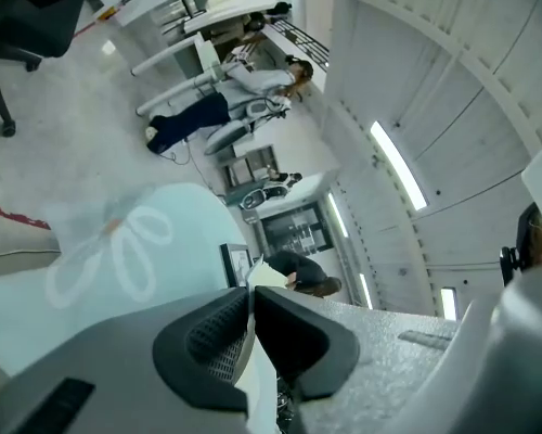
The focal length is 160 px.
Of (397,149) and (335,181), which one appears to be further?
(335,181)

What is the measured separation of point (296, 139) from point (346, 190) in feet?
6.042

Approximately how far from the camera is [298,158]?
388.1cm

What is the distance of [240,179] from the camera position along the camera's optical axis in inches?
141.56

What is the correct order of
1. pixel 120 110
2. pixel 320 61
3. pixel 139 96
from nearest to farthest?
pixel 120 110 → pixel 139 96 → pixel 320 61

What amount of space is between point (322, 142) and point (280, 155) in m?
1.171

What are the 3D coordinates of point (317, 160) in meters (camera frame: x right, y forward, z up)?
(1.158, 3.866, 1.390)

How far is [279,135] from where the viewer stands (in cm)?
399.4

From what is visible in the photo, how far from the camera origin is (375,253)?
3553 mm

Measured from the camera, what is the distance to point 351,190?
12.490ft

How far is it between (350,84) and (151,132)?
3176mm

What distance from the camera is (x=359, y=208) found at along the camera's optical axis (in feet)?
12.284

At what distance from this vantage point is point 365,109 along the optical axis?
225.0cm

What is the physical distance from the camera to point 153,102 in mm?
912

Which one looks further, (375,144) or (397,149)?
(375,144)

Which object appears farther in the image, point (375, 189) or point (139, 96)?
point (375, 189)

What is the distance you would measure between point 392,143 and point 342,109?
169.7 centimetres

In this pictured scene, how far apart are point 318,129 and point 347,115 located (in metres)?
1.324

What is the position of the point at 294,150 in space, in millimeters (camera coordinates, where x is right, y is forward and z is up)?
(609, 3914, 1667)

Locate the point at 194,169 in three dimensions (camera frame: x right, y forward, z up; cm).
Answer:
(-101.6, 198.0, 62.8)

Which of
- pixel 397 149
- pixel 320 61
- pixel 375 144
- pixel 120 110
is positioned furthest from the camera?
pixel 320 61

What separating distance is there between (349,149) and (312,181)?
1242mm

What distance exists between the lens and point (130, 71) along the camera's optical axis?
81.9 centimetres
